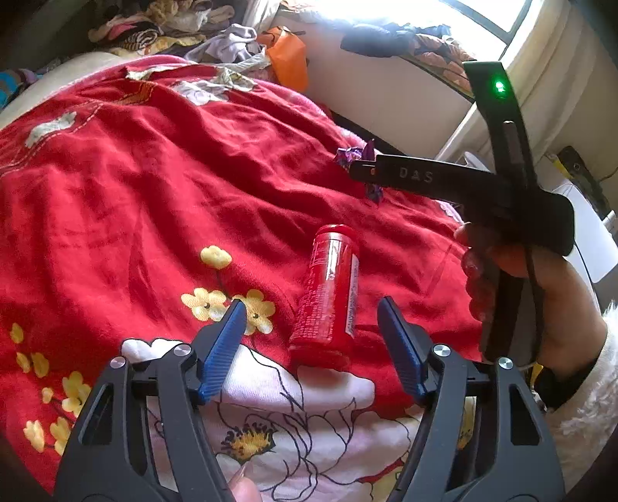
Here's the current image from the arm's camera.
In this image, the depth of the red cylindrical drink can is roughly 125 mm.
The red cylindrical drink can is roughly 30 mm across.
From where the picture was taken, the red floral blanket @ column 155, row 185 is about 146 mm away.
